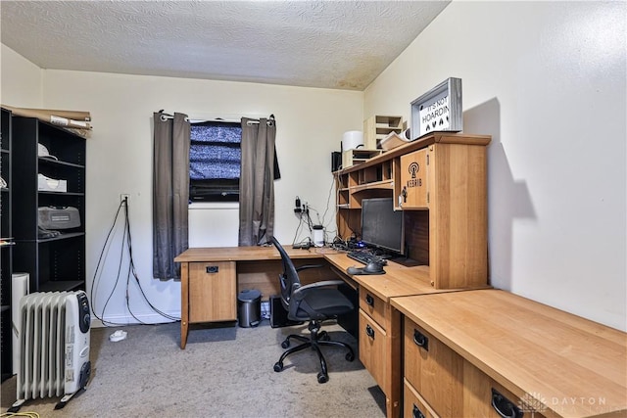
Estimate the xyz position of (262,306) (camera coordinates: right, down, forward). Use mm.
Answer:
(-548, 1044, 3137)

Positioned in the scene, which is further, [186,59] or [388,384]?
[186,59]

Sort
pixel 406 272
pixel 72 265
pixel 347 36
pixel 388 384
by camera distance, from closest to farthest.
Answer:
pixel 388 384
pixel 406 272
pixel 347 36
pixel 72 265

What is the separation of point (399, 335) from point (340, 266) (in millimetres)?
706

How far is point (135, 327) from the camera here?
117 inches

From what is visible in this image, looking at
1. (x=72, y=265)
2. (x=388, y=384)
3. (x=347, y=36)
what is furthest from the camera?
(x=72, y=265)

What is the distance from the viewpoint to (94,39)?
2.41m

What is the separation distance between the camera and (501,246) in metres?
1.60

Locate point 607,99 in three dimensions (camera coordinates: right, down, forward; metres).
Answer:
(1.11, -0.41, 1.11)

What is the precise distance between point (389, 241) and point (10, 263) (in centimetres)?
275

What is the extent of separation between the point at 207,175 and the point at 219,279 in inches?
47.1

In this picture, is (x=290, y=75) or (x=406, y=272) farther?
(x=290, y=75)

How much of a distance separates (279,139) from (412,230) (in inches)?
72.3

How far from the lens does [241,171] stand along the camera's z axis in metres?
3.18

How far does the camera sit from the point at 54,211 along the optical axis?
2543mm

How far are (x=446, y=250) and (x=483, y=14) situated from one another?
4.49ft

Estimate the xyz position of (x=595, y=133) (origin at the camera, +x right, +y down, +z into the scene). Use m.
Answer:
(1.10, -0.29, 1.15)

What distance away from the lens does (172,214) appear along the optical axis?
3047 mm

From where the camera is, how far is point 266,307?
3.17 metres

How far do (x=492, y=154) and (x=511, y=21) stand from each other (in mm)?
671

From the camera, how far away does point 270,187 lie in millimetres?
3230

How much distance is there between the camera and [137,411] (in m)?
1.74

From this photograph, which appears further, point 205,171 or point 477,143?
point 205,171
